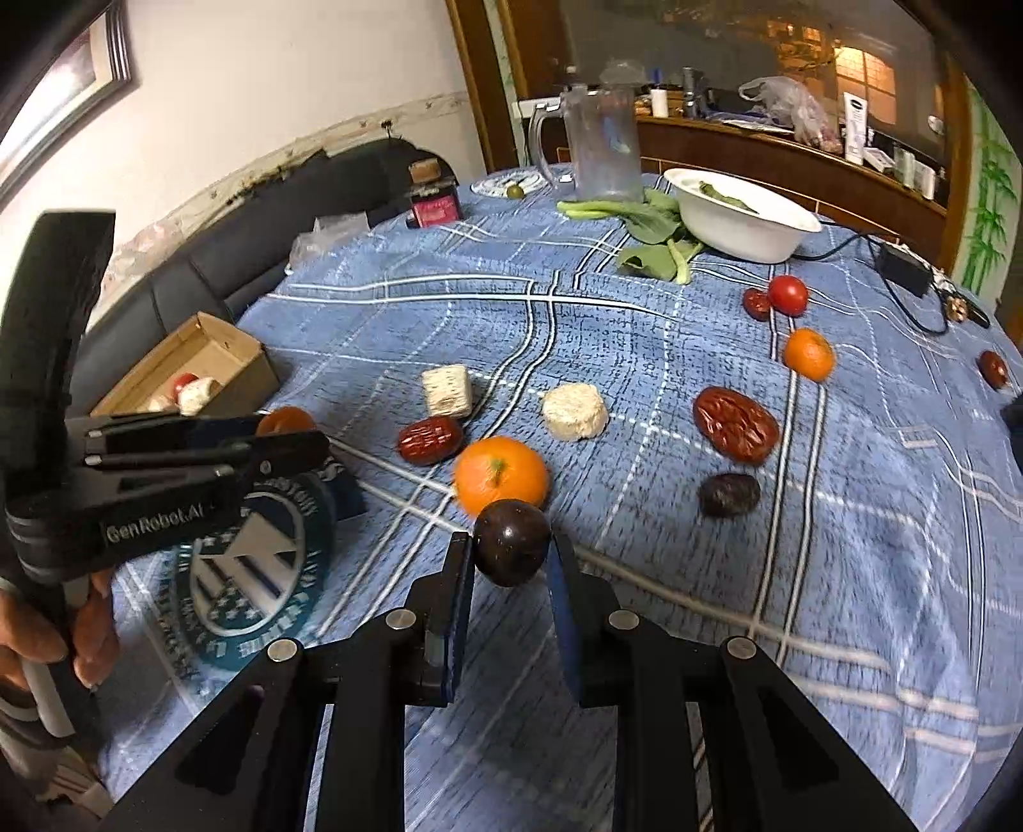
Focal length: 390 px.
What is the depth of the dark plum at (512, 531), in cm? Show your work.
Actual size ≈ 2.7 cm
Endpoints: (512, 499), (512, 587)
Size in the image = 587 − 499 = 88 px
Depth = focal length × actual size / size in the image = 390 × 2.7 / 88 = 12.0 cm
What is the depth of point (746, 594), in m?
0.118
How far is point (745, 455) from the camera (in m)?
0.142
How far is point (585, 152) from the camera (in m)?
0.326
